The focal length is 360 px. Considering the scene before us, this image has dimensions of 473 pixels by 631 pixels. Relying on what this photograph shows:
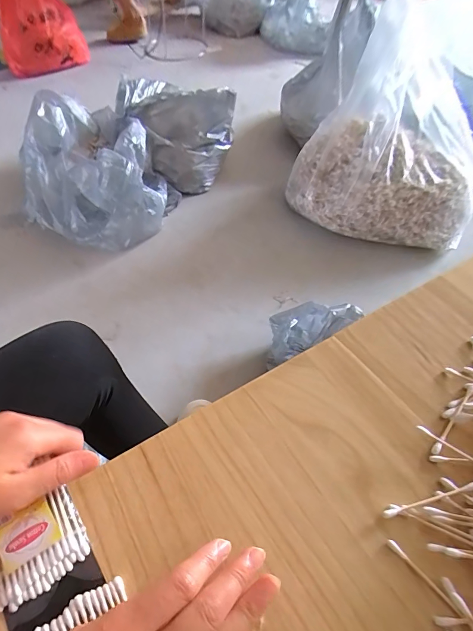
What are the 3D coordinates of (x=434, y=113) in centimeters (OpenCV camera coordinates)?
(47.1, -47.1, 107.4)

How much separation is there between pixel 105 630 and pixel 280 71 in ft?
7.291

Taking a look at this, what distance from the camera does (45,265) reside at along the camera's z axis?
1085 millimetres

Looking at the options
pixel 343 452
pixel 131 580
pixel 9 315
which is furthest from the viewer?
pixel 9 315

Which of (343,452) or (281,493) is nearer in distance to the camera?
(281,493)

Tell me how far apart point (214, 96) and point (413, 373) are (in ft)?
4.151

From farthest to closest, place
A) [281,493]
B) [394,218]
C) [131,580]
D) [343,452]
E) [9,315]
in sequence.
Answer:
[394,218] > [9,315] > [343,452] > [281,493] > [131,580]

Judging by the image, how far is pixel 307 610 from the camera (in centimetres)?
19.7

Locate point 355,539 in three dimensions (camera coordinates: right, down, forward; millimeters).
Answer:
(79, 151, 228)

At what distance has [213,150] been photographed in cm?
133.0

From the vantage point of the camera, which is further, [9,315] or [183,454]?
[9,315]

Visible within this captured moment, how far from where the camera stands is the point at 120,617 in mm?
151

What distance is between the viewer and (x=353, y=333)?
33.6 centimetres

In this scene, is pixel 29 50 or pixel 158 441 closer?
pixel 158 441

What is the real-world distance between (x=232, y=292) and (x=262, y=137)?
0.850 m

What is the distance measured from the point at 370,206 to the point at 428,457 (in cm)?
95.9

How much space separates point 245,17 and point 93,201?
1.582 meters

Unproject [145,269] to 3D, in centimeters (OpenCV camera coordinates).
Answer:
(-28.7, -12.3, 109.9)

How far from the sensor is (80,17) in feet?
7.335

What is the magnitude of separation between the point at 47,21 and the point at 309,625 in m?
2.333

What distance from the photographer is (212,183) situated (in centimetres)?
138.0

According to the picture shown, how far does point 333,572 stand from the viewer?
213 millimetres

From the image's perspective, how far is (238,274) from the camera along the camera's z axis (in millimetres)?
1142
